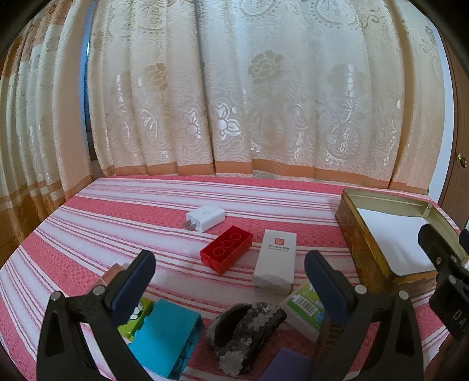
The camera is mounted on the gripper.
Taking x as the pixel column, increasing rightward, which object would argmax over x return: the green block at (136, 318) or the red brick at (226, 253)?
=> The red brick
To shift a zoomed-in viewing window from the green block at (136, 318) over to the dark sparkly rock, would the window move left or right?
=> Right
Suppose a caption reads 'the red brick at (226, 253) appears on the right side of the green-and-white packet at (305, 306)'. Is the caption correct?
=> No
